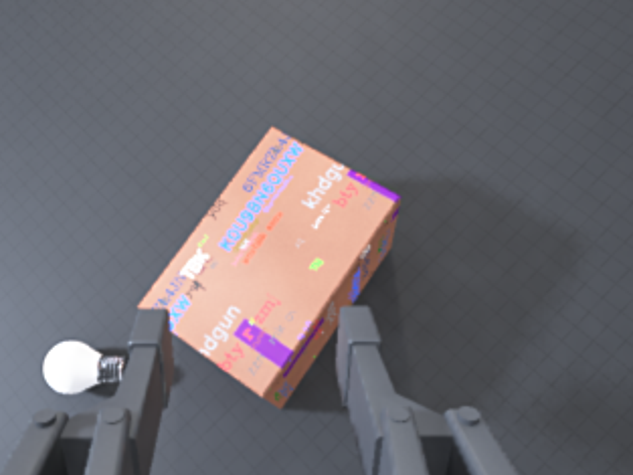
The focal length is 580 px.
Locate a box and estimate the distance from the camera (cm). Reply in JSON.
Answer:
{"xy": [276, 263], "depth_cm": 21.4}

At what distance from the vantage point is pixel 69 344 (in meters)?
0.247

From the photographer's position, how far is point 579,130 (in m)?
0.291

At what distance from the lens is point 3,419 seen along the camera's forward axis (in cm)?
25.5

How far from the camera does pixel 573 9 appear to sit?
31.4 cm

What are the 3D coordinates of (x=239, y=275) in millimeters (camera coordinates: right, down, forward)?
(-29, 14, 213)

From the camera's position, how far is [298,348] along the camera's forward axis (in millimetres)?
207

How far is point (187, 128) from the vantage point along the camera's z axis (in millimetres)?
304

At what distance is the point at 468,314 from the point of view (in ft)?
0.862

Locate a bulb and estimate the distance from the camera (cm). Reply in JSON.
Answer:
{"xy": [81, 368], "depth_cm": 24.1}

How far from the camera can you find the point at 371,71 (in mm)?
309
